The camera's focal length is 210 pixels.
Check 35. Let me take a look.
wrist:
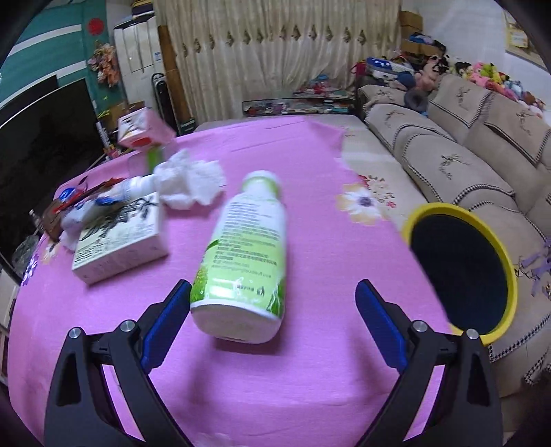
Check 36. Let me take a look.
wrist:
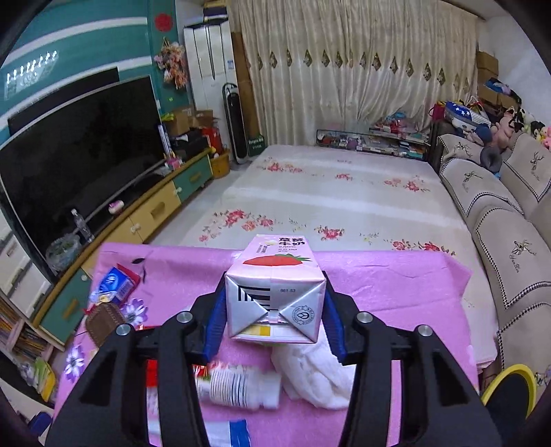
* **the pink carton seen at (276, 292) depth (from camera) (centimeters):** 10
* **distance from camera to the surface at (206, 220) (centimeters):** 131
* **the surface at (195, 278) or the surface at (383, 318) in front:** surface at (383, 318)
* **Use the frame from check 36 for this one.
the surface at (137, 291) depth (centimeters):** 27
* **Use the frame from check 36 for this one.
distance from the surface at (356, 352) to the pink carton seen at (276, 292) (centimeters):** 5
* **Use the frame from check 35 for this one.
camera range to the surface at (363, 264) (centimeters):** 17
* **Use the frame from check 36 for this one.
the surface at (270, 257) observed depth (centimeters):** 13
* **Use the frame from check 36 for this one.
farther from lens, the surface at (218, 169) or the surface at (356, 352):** surface at (218, 169)
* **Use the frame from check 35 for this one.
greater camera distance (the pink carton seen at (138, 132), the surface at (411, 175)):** surface at (411, 175)
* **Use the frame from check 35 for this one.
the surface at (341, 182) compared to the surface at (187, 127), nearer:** surface at (341, 182)
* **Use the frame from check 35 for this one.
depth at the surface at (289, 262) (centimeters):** 17
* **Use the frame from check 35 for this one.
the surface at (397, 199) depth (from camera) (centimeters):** 97
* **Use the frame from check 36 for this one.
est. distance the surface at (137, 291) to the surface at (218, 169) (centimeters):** 197
